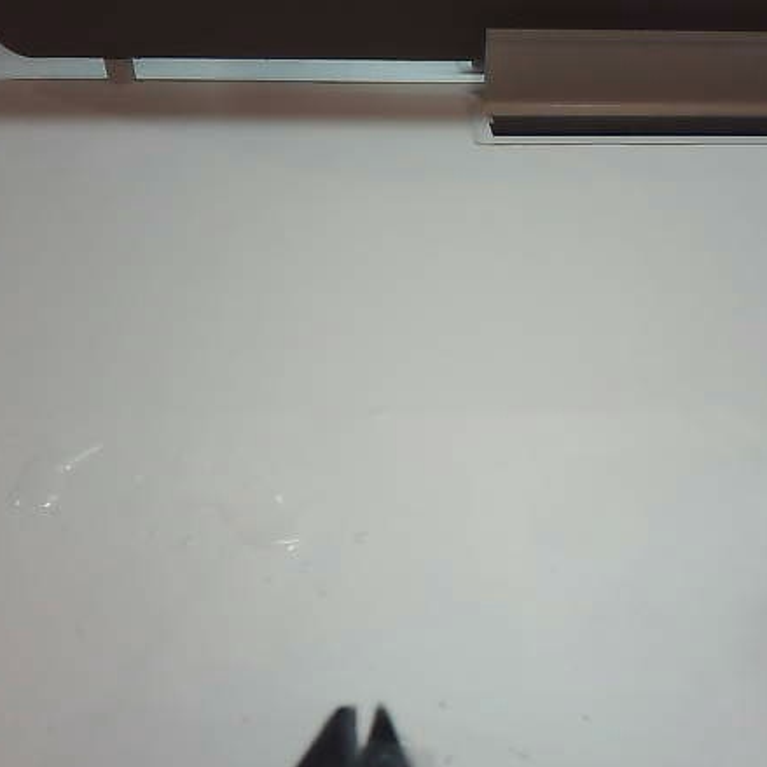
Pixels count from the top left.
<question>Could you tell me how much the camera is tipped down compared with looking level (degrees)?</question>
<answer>Around 35 deg</answer>
